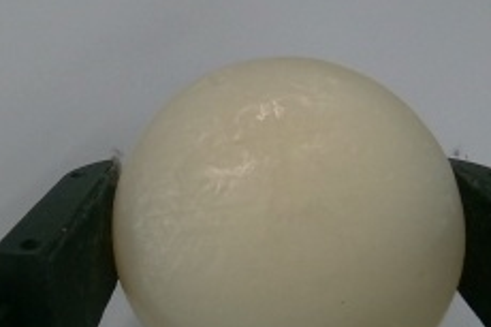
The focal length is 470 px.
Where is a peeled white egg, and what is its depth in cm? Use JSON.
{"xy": [289, 212], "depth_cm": 7.5}
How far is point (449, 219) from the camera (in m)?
0.081
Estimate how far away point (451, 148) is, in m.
0.170
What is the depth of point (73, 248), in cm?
7.2
